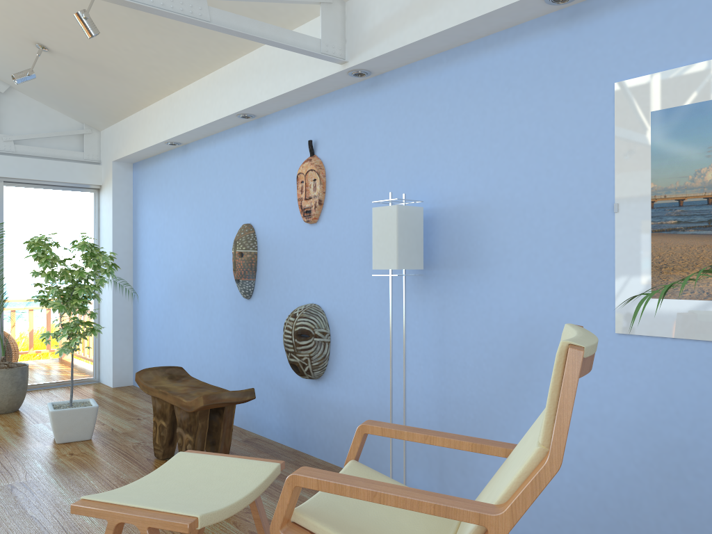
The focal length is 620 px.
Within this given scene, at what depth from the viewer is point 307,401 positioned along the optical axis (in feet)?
12.6

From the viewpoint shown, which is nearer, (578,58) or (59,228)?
(578,58)

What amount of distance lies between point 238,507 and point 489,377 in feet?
4.15

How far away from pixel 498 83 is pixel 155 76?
3.00 m

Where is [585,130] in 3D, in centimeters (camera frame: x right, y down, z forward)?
(90, -53, 241)

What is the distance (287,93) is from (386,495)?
2703mm

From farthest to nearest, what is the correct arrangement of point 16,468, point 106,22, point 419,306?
1. point 106,22
2. point 16,468
3. point 419,306

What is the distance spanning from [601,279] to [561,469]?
0.79 metres

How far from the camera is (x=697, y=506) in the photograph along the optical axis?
2.09 metres

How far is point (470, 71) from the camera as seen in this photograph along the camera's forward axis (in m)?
2.85

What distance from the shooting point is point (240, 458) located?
2.37m

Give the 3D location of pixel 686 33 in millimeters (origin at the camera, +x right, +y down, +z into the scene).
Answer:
(1137, -805, 2120)

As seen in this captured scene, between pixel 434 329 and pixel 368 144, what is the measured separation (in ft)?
3.59

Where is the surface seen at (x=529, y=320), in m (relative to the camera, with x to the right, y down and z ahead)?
(0.73, 0.22, 2.60)

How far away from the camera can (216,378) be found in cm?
476

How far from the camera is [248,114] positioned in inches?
164

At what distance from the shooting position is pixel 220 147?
4.72 m

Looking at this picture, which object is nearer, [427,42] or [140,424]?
[427,42]

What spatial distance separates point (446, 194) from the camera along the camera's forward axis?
2.96 meters

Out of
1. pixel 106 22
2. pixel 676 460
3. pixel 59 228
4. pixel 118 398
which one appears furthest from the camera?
pixel 59 228

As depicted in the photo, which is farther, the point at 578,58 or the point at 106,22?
the point at 106,22

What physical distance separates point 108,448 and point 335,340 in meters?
1.68

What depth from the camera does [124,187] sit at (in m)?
6.07
